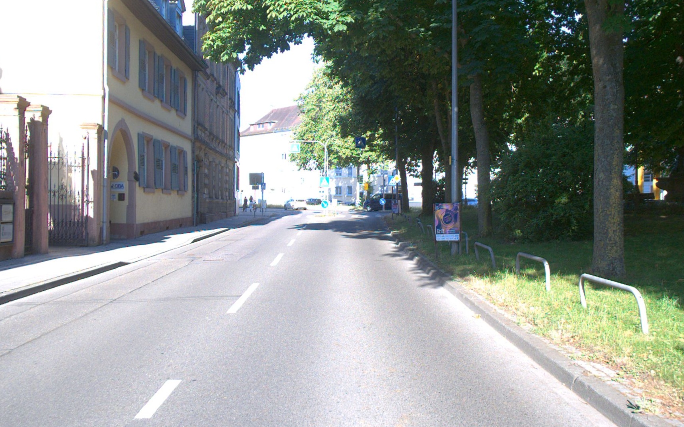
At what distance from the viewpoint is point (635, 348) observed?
18.9 feet

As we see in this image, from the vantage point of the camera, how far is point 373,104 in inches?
1619

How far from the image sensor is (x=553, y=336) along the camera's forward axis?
6.65 meters

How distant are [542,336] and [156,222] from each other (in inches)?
864

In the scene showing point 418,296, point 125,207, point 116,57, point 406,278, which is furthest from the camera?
point 125,207

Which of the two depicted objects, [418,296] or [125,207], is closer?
[418,296]

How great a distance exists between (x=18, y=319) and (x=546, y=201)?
1310cm

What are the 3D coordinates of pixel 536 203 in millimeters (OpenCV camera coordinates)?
(5197, -249, 17235)

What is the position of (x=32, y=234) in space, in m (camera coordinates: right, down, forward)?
(-7.51, 0.48, 15.88)

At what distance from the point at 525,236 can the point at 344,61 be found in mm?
12926

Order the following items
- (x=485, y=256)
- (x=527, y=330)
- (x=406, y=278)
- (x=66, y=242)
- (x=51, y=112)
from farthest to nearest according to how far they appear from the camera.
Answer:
(x=66, y=242) → (x=51, y=112) → (x=485, y=256) → (x=406, y=278) → (x=527, y=330)

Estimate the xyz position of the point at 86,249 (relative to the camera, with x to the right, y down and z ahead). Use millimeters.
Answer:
(-6929, 928, 17766)

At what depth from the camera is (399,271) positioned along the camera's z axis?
1351cm

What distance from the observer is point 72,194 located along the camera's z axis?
19906 millimetres

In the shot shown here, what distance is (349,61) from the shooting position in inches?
1055

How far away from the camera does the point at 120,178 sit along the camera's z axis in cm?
2360

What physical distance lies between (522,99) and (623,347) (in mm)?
24325

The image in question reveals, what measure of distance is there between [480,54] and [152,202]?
14.2 metres

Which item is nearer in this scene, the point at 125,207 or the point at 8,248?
the point at 8,248

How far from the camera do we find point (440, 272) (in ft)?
40.5

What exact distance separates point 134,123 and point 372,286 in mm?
15627

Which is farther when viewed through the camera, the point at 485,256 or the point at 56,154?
the point at 56,154

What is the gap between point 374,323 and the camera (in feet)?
25.8
